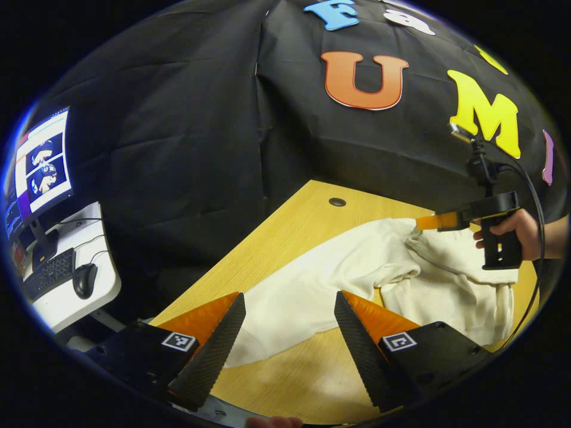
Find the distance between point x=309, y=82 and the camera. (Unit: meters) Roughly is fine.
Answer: 0.52m
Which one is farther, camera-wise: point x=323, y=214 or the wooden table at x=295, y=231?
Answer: point x=323, y=214
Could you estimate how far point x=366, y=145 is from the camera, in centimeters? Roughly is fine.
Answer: 57cm
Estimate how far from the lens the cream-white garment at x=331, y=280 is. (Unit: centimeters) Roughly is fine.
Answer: 28cm
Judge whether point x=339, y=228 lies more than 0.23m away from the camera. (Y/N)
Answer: Y
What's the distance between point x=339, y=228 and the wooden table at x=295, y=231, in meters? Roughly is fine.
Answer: 0.11m
